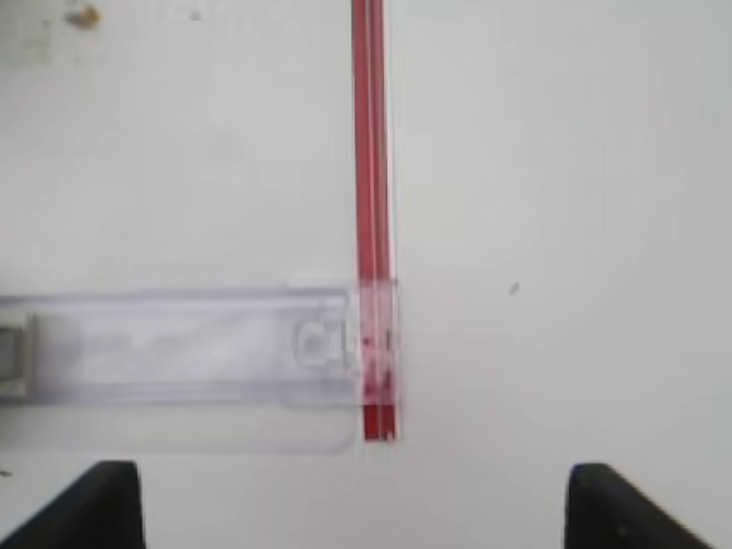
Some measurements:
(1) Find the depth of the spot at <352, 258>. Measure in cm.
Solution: The estimated depth of the spot at <352, 258> from the camera is 26.6 cm.
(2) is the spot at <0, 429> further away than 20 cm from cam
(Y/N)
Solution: Y
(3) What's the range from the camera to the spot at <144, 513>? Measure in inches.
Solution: The z-distance from the camera to the spot at <144, 513> is 10.3 in.
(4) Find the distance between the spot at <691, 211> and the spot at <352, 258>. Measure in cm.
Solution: The distance of the spot at <691, 211> from the spot at <352, 258> is about 10.8 cm.
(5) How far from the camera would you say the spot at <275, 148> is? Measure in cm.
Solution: The spot at <275, 148> lies at roughly 26.6 cm from the camera.
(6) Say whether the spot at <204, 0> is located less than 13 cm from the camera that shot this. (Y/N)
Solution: N
